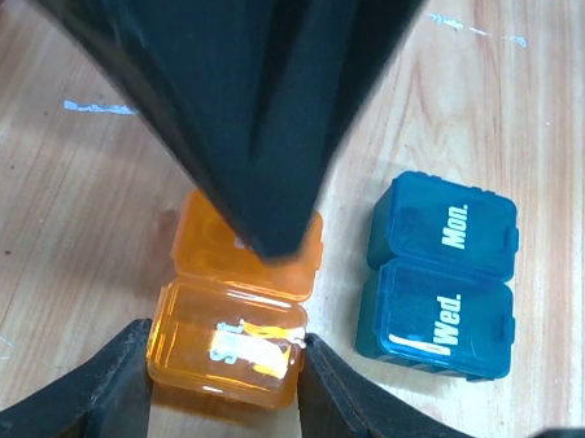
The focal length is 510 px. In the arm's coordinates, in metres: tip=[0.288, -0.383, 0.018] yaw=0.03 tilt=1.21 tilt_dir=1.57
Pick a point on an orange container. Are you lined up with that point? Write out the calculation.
Orange container: at (230, 319)
Where the gripper would land if lowered vertically: (228, 338)
Error right in the image ≈ -0.001 m
Error up in the image ≈ 0.001 m
Image right, in the arm's axes = (cos(yaw), sin(yaw)) = (cos(0.03), sin(0.03)) = (1.000, 0.030)
Image up, in the arm's axes = (-sin(yaw), cos(yaw)) = (-0.030, 1.000)
Move = error right · image right + error up · image up = -0.001 · (1.000, 0.030) + 0.001 · (-0.030, 1.000) = (-0.001, 0.001) m
Target = tip + move = (0.288, -0.383) + (-0.001, 0.001) = (0.287, -0.382) m
Length of the move = √((-0.001)² + 0.001²) = 0.001 m
Lined up (within 0.02 m)? 0.001 < 0.02, so yes
